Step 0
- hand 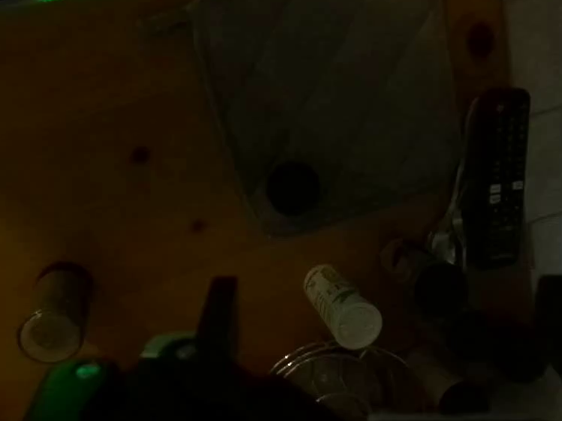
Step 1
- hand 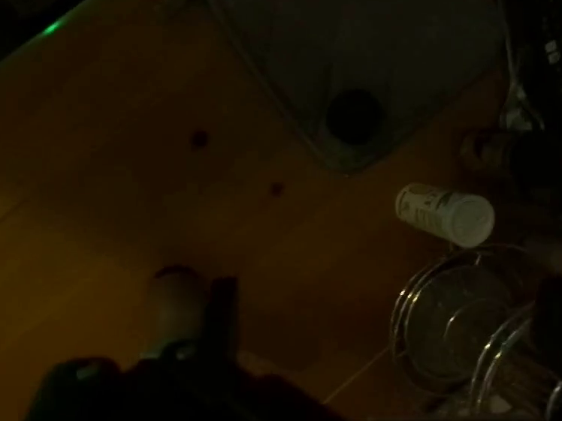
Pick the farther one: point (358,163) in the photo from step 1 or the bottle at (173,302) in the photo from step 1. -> Point (358,163) in the photo from step 1.
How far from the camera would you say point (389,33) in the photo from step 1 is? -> 46.7 cm.
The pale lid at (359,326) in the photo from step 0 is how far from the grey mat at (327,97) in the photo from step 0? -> 19.3 cm.
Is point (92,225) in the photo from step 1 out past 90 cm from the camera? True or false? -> False.
